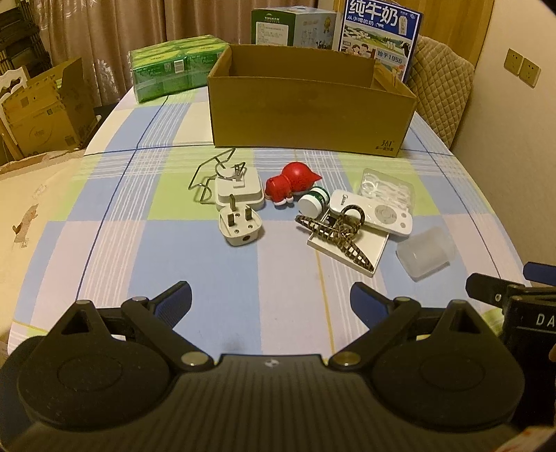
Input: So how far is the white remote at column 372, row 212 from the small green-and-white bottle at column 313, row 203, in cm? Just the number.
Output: 7.9
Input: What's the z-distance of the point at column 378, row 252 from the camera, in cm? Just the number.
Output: 30.2
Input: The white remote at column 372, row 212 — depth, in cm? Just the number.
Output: 31.5
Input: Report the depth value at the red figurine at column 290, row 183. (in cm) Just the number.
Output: 33.3
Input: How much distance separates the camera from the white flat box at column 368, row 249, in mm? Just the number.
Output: 306
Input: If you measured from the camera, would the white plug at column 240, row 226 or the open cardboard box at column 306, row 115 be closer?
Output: white plug
